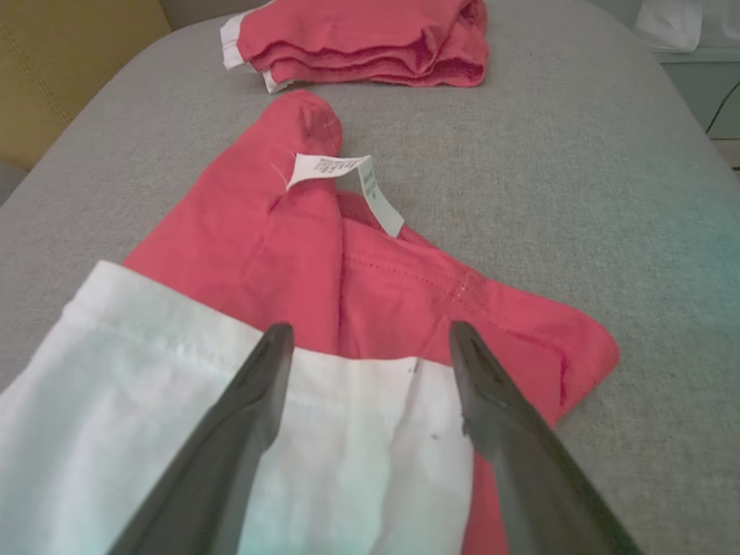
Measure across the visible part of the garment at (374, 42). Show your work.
Actual span ≈ 17.4 cm
Endpoints: (222, 47), (485, 40)
Span in pixels = sqrt((485 - 222)^2 + (47 - 40)^2) = 263 px
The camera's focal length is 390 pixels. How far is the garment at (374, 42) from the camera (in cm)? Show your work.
Distance = focal length * actual span / span in pixels = 390 * 17.4 / 263 = 25.8 cm
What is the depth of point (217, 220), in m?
0.153
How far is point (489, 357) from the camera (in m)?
0.088
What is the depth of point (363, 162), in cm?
15.6
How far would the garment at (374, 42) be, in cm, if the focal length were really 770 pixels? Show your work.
Distance = focal length * actual span / span in pixels = 770 * 17.4 / 263 = 50.9 cm
